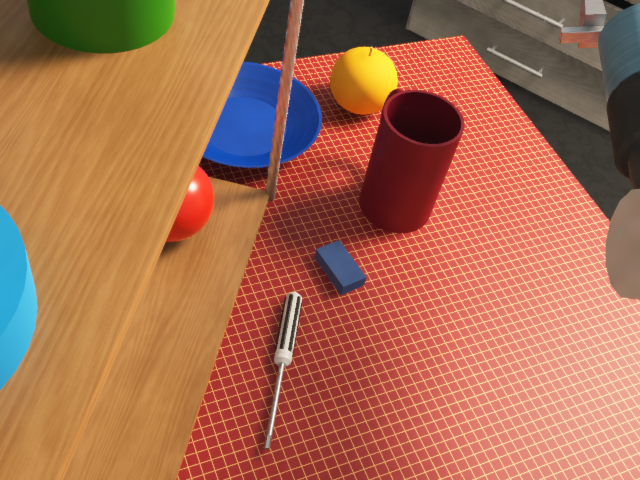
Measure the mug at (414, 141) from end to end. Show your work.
True size ≈ 13.0 cm
Edge pixels: (385, 230), (431, 93)
Size in the image = √((431 - 385)² + (230 - 93)²) = 145 px
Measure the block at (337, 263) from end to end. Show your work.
True size ≈ 4.7 cm
Edge pixels: (325, 246), (355, 288)
Size in the image = √((355 - 325)² + (288 - 246)²) = 52 px
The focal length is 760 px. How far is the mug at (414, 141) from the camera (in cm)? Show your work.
Distance = focal length · true size / size in the image = 760 · 13.0 / 145 = 68.1 cm
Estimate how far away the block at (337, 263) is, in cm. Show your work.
Distance = focal length · true size / size in the image = 760 · 4.7 / 52 = 68.7 cm
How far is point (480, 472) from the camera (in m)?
0.569
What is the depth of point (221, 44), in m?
0.377
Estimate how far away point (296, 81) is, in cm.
78.5
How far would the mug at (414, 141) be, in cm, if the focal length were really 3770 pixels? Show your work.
Distance = focal length · true size / size in the image = 3770 · 13.0 / 145 = 338.0 cm
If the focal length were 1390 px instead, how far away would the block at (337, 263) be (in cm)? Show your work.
Distance = focal length · true size / size in the image = 1390 · 4.7 / 52 = 125.6 cm
